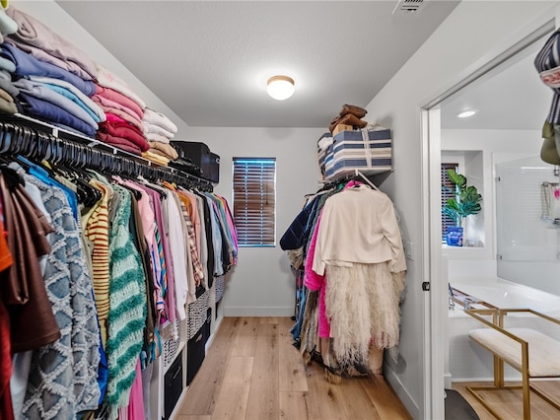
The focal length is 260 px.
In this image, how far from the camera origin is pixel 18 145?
857 mm

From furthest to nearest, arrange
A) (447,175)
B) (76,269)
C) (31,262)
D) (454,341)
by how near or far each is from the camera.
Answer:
(447,175)
(454,341)
(76,269)
(31,262)

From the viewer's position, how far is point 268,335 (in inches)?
113

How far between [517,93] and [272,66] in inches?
81.4

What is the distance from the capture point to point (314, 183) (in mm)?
3422

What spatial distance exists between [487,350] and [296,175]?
2.53 m

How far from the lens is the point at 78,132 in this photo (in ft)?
3.61

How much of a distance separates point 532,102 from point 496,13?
1.85 metres

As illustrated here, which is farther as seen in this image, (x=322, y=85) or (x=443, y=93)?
(x=322, y=85)

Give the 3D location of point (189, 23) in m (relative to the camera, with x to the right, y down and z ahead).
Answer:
(-0.50, -1.04, 1.45)

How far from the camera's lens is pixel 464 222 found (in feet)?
10.9

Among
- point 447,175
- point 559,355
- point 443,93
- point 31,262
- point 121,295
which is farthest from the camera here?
point 447,175

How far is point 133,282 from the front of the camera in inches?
41.6

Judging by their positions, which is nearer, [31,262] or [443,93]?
[31,262]

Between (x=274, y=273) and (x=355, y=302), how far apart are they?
175 cm

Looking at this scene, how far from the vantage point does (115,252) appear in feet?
3.35

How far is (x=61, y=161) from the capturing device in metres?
1.06

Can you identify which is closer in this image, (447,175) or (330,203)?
(330,203)

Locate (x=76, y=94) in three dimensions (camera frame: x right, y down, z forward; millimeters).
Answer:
(-825, -470, 1059)

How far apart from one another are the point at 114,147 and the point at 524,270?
165 inches

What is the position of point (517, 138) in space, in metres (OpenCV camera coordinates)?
(2.88, -0.87, 3.11)

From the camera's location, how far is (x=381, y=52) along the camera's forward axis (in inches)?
67.3

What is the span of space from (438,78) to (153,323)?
78.1 inches
